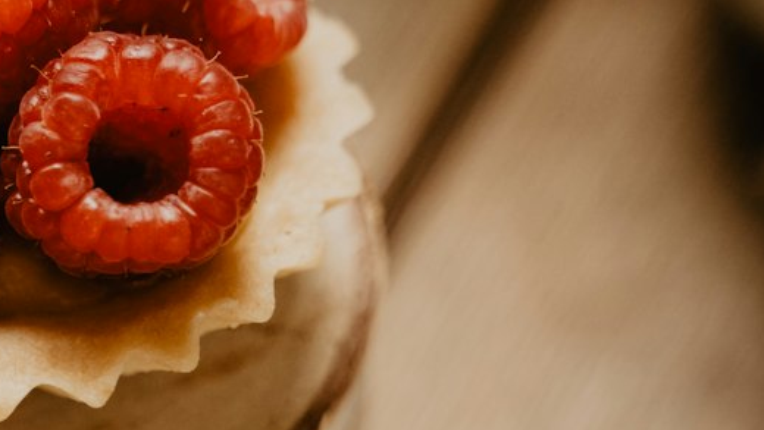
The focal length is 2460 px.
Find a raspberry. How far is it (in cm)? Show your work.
Position in the image: (132, 157)
Endpoints: (6, 206), (254, 112)
Span in pixels = sqrt((254 - 6)^2 + (206 - 112)^2) = 265 px
True span ≈ 2.1 cm
Depth = focal length * true span / span in pixels = 2460 * 2.1 / 265 = 19.5 cm
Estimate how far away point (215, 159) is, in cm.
19.4
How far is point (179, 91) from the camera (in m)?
0.196
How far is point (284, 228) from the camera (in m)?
0.205
